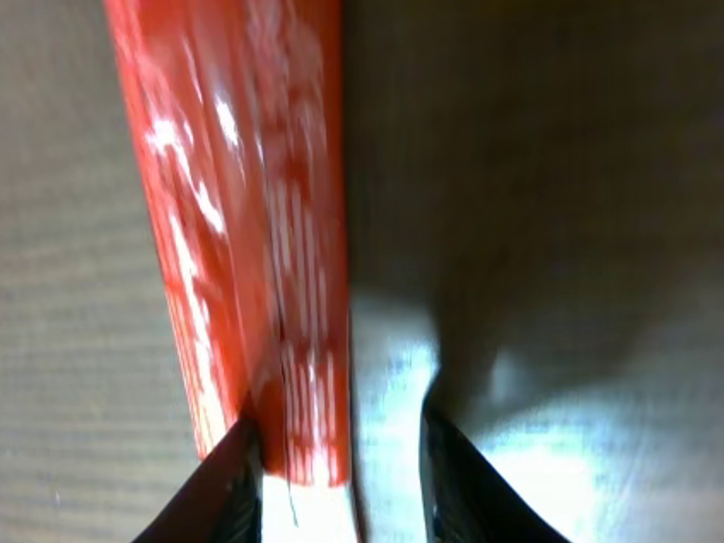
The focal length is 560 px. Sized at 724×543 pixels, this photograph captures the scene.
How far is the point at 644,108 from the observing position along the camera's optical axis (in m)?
0.067

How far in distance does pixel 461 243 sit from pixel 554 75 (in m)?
0.025

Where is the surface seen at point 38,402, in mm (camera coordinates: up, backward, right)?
(-29, -117, -71)

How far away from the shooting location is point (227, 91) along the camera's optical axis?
0.234 ft

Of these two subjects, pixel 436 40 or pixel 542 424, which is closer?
pixel 436 40

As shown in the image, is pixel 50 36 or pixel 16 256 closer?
pixel 50 36

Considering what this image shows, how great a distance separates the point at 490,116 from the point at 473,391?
4.4 cm

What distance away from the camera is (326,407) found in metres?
0.093

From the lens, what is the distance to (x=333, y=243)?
0.080 m

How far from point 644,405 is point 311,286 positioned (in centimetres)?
5.3

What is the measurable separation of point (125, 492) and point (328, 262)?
0.085m

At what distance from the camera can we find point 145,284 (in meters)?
0.096

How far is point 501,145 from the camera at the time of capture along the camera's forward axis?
0.239ft

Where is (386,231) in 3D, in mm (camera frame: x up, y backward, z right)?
(6, -82, 3)

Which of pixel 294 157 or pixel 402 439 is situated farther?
pixel 402 439

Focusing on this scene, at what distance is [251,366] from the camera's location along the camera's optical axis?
91 millimetres

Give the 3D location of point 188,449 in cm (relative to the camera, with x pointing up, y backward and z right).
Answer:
(-3.7, -11.4, -3.6)

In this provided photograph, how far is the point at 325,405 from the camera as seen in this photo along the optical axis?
0.305ft

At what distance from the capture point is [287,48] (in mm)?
68

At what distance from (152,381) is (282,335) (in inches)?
1.44

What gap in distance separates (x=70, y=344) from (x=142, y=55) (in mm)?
64
